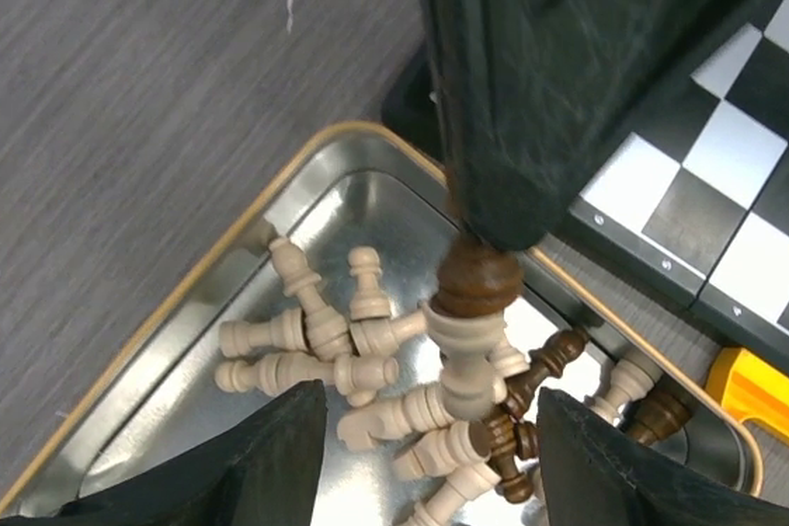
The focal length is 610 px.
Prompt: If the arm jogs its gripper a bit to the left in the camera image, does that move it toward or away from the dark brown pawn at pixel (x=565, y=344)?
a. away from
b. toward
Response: a

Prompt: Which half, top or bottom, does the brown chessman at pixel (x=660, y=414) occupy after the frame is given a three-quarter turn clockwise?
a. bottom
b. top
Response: b

